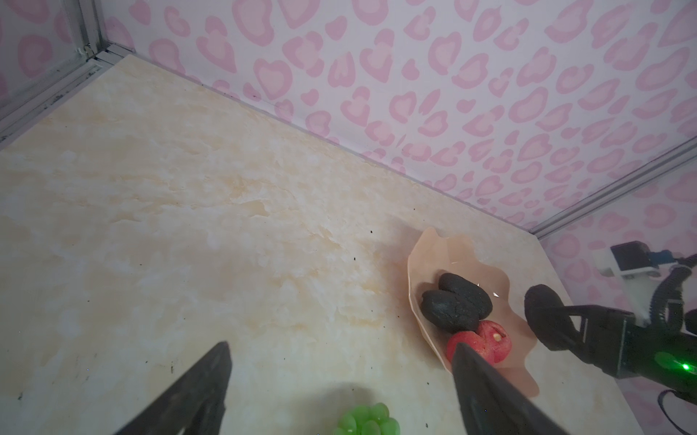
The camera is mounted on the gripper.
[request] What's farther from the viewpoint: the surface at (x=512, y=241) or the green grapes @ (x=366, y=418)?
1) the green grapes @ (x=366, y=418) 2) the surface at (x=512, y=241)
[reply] 2
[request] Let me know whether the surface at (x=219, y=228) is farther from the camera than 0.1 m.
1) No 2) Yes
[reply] 2
